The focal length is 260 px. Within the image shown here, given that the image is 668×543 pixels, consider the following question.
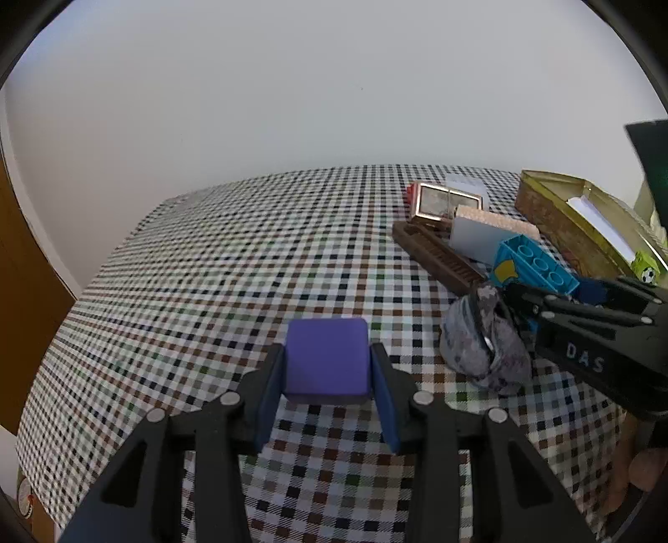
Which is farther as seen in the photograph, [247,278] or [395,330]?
[247,278]

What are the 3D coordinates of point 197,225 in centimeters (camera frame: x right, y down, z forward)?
(-18.7, -8.0, 33.0)

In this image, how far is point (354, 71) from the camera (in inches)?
11.88

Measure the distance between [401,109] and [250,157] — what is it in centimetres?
28.3

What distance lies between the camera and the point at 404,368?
0.471 feet

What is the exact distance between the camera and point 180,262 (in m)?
0.27

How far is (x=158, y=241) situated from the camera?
321 millimetres

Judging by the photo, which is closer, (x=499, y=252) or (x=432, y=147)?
(x=499, y=252)

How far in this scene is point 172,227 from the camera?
345 mm

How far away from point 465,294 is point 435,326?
1.34 inches

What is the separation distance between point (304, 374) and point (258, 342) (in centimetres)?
7.8

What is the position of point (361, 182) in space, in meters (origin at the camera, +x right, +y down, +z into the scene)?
(0.051, -0.143, 0.350)

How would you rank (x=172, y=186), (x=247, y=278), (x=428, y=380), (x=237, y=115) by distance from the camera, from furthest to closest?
(x=172, y=186)
(x=237, y=115)
(x=247, y=278)
(x=428, y=380)

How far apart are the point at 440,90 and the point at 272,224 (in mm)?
348

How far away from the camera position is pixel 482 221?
172 millimetres

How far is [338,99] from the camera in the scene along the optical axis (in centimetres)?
34.0

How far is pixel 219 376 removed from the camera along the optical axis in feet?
0.51
